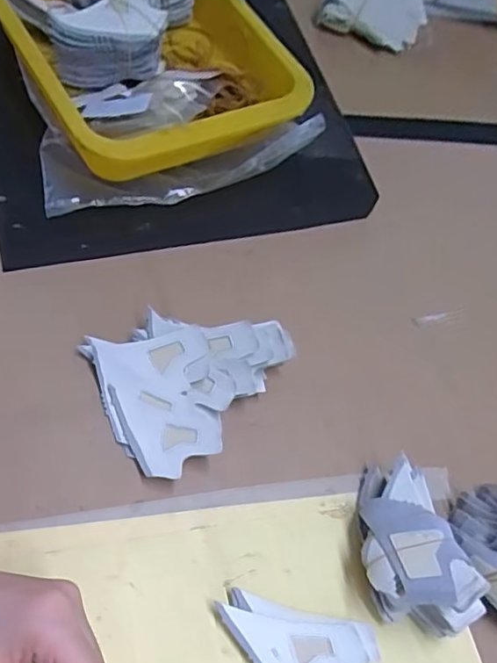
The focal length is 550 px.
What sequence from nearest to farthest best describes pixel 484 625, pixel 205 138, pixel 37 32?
pixel 484 625 < pixel 205 138 < pixel 37 32

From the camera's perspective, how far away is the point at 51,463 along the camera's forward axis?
341mm

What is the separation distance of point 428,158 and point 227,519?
39.1 cm

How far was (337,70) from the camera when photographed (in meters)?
0.66

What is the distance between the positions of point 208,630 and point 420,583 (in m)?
0.12

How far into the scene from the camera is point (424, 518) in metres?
0.34

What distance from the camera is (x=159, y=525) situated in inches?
12.94

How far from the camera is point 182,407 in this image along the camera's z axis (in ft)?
1.23

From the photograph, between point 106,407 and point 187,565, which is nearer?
point 187,565

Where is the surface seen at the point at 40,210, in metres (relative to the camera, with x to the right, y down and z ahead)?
(-0.161, -0.088, 0.426)

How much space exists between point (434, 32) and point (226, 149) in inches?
11.08

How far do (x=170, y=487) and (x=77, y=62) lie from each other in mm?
343

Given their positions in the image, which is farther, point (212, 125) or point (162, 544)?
point (212, 125)

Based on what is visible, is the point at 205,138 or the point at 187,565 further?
the point at 205,138

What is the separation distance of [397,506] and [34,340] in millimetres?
272

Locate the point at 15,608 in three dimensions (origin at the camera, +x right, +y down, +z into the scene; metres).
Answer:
(-0.097, 0.116, 0.196)

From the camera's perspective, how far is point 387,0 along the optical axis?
66.1cm

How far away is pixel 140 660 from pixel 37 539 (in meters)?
0.10

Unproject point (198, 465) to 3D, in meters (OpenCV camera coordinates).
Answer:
(-0.034, 0.091, 0.356)

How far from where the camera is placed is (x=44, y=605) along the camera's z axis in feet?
0.66

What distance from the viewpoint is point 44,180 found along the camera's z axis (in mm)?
439

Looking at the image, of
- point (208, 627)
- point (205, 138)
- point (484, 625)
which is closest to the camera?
point (208, 627)

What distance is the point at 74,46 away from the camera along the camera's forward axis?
1.516 feet
